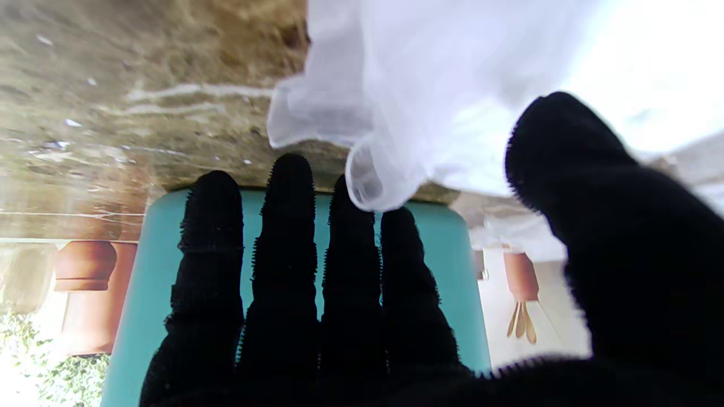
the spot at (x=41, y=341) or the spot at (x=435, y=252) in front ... the spot at (x=435, y=252)
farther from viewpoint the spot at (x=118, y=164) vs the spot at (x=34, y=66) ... the spot at (x=118, y=164)
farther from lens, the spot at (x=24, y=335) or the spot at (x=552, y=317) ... the spot at (x=552, y=317)
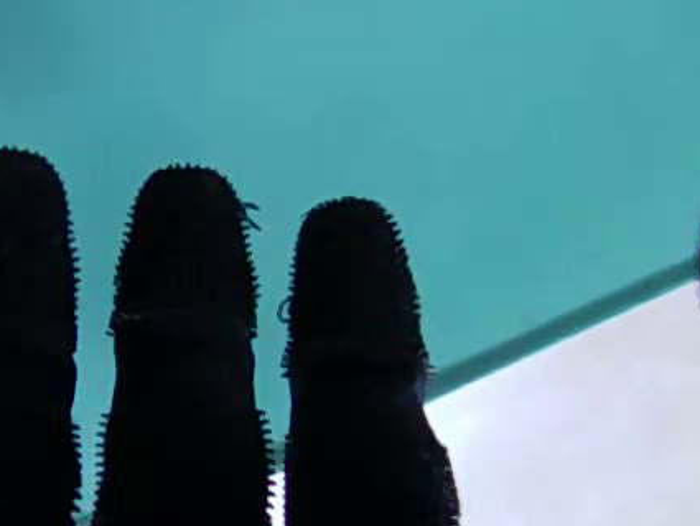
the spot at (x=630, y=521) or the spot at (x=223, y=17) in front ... the spot at (x=223, y=17)
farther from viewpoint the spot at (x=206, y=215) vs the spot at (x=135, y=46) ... the spot at (x=135, y=46)
